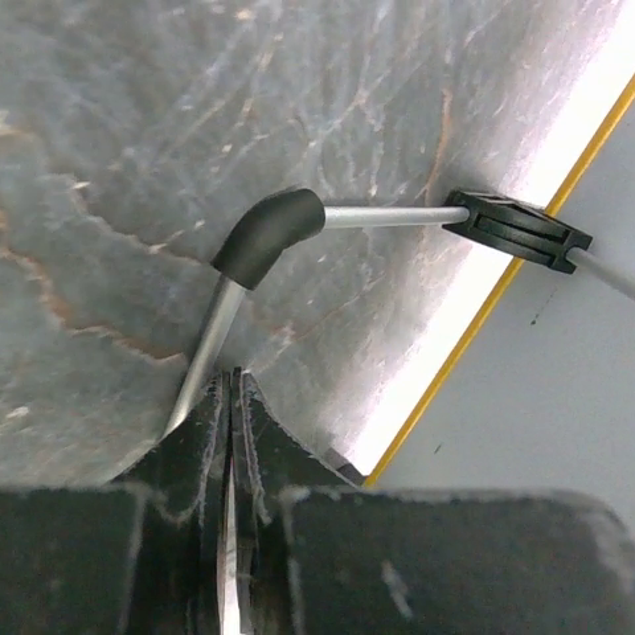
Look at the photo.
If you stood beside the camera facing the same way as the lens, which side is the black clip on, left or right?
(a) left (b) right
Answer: b
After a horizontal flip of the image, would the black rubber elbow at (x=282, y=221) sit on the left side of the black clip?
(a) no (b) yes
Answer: a
